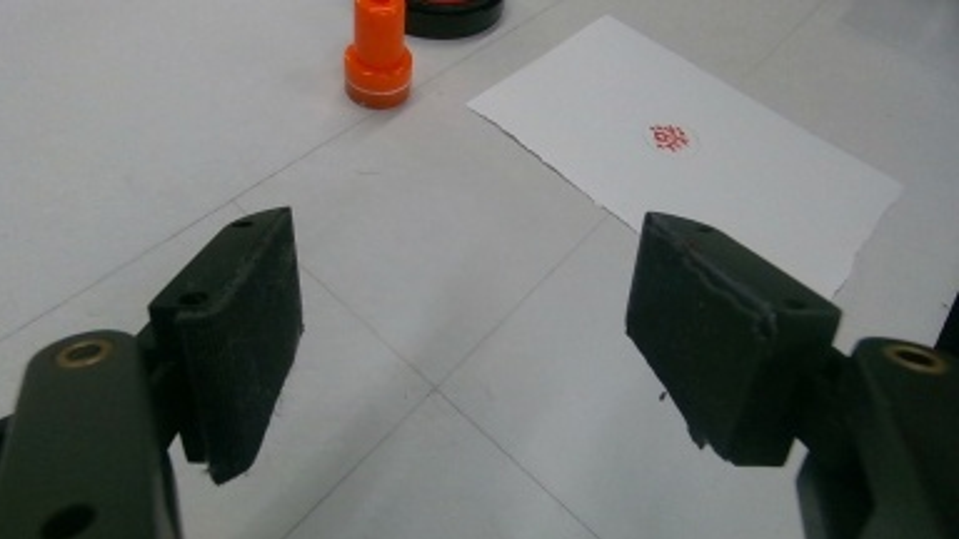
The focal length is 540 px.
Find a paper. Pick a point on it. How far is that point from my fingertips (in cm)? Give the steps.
Where the fingertips would meet: at (453, 276), depth ≈ 10.8 cm
Paper: at (655, 138), depth ≈ 21.7 cm
Ahead = object depth - fingertip depth = 21.7 - 10.8 = 10.9 cm
Right of the fingertips ≈ 8.6 cm
Down from the fingertips ≈ -6.0 cm
Distance = √(ahead² + right² + down²) = √(10.9² + 8.6² + (-6.0)²) = 15.1 cm
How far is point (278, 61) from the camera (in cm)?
21.5
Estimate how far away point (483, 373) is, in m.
0.154
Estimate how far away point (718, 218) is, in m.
0.198
